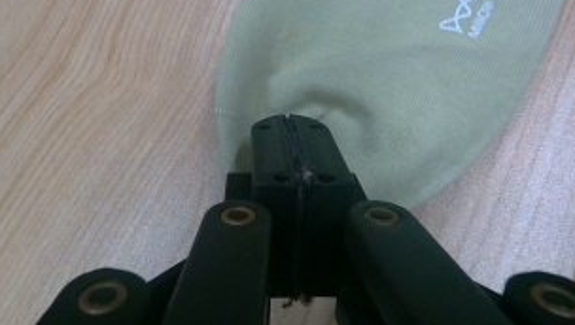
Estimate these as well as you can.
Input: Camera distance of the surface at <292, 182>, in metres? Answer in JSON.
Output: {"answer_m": 0.077}
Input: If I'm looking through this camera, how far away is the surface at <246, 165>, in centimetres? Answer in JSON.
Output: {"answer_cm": 9.9}
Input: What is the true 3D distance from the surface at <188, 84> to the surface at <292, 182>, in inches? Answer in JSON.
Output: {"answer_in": 2.4}
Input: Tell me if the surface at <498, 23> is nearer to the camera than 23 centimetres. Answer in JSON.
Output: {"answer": true}
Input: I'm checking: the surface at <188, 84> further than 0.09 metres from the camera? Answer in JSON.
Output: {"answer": true}
